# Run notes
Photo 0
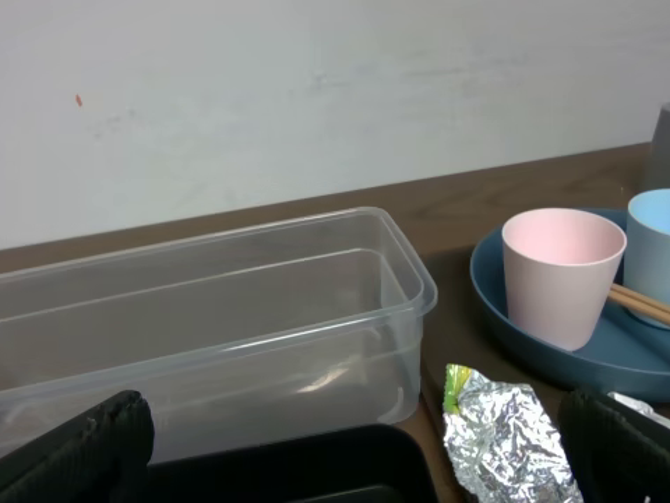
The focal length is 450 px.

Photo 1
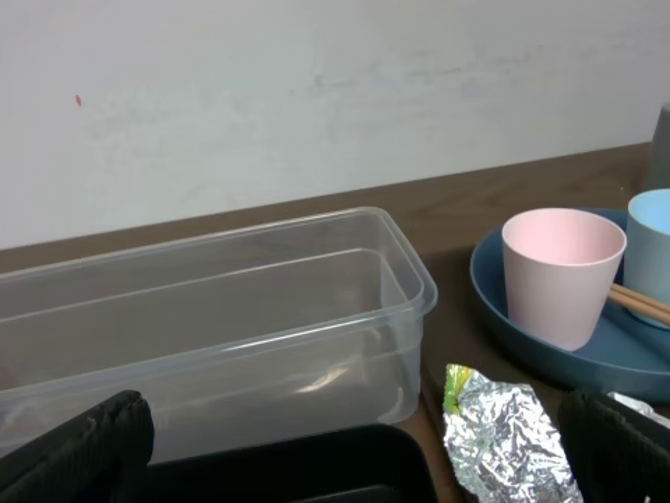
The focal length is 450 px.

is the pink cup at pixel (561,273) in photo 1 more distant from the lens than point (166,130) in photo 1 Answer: no
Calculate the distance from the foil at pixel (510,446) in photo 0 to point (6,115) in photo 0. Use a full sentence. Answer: A string stretched from the foil at pixel (510,446) in photo 0 to point (6,115) in photo 0 would measure 0.59m.
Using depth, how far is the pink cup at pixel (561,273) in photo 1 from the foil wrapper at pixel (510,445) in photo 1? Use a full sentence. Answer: A string stretched from the pink cup at pixel (561,273) in photo 1 to the foil wrapper at pixel (510,445) in photo 1 would measure 0.10m.
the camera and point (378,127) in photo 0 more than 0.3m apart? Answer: yes
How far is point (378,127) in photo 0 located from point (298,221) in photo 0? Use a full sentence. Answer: The real-world distance between point (378,127) in photo 0 and point (298,221) in photo 0 is approximately 0.29m.
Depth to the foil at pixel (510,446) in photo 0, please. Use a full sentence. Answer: In camera coordinates, the foil at pixel (510,446) in photo 0 has a depth of 0.23m.
